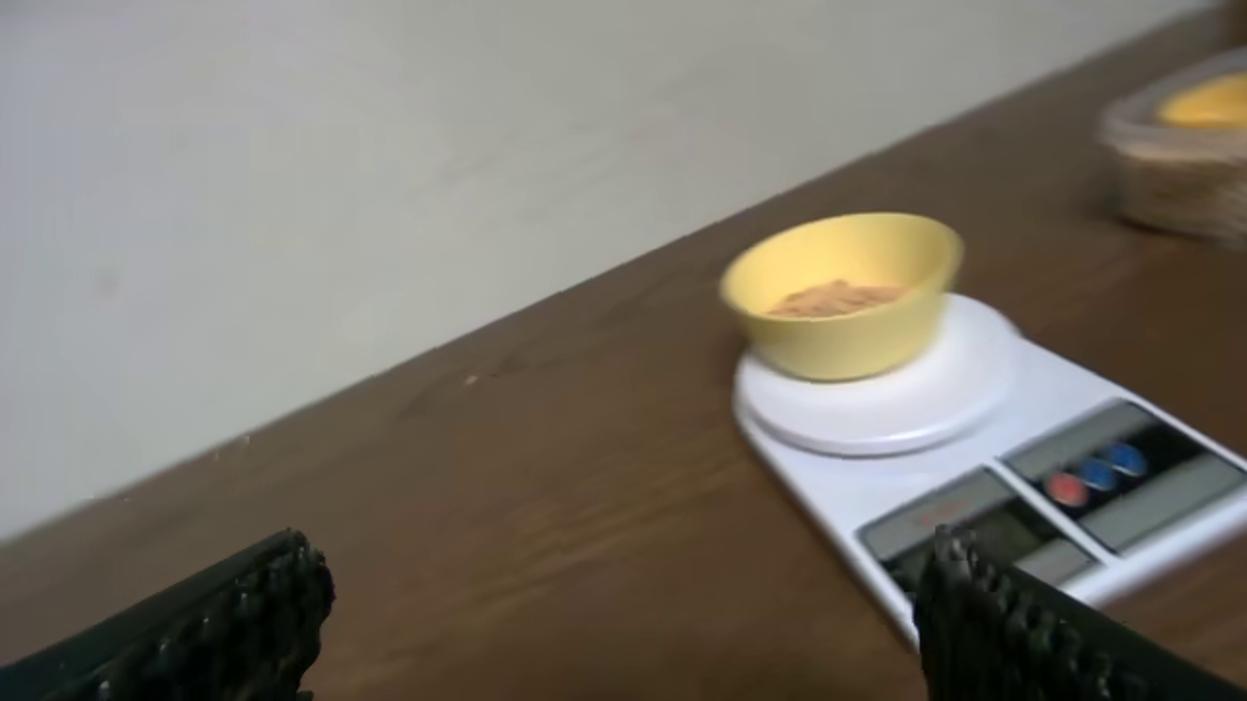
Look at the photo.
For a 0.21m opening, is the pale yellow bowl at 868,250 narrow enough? Yes.
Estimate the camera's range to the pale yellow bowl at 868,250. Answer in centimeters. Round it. Maybe 37cm.
